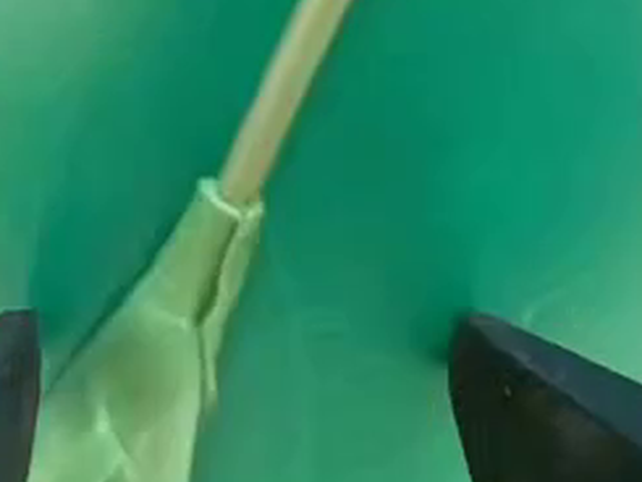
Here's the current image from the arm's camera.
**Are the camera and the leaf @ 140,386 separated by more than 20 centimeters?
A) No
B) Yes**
A)

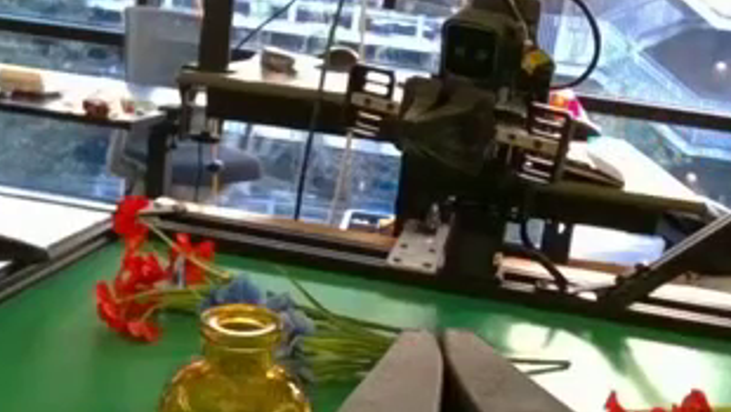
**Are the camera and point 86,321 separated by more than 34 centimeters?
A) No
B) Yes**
B)

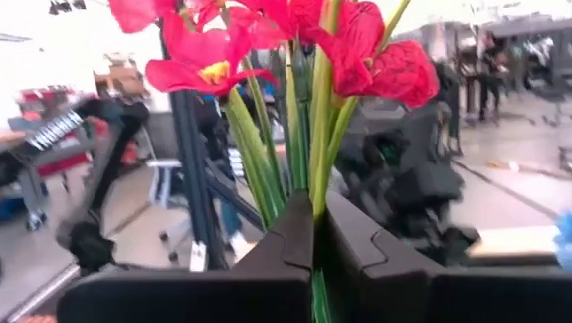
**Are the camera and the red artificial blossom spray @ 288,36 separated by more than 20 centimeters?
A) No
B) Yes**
A)

